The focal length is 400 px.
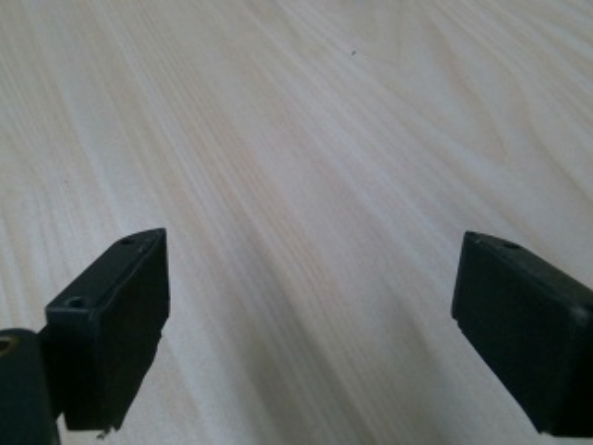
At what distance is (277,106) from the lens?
162 mm

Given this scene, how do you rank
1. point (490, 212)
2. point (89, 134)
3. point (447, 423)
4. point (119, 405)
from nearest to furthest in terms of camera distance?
1. point (119, 405)
2. point (447, 423)
3. point (490, 212)
4. point (89, 134)

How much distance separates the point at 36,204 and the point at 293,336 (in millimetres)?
115

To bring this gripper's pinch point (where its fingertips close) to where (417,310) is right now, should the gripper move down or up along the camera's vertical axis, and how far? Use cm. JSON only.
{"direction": "down", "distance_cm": 2.2}

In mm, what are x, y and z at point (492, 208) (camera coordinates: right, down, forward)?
(67, -5, 142)

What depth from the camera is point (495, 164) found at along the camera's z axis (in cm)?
14.8

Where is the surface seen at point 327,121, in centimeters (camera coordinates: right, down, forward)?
(1.2, -3.9, 15.8)

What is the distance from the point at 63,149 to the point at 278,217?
0.319 ft

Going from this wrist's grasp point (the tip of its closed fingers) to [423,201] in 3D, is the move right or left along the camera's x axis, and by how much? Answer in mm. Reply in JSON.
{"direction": "right", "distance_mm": 42}

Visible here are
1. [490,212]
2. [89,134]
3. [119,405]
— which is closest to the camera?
[119,405]

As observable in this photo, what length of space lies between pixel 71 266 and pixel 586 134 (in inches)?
7.59

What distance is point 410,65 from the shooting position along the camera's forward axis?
0.543 feet

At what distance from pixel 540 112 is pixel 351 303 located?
0.101m

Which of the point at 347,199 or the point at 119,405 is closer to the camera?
the point at 119,405

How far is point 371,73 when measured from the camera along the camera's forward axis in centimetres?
16.5

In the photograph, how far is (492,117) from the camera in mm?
155

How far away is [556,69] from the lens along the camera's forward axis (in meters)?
0.161

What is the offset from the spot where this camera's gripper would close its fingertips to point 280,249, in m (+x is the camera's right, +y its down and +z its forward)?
(-0.007, 0.003, 0.028)

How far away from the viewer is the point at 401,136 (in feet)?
0.505

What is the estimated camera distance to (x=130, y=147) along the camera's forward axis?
0.160m

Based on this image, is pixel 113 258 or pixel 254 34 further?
pixel 254 34

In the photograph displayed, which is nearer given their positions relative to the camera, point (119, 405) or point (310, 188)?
point (119, 405)

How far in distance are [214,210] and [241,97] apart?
0.167ft

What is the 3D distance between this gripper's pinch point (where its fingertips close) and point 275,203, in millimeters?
38

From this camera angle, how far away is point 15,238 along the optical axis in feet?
0.490

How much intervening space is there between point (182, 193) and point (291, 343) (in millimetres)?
69

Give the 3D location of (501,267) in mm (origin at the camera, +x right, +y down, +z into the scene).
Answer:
(40, 9, 82)
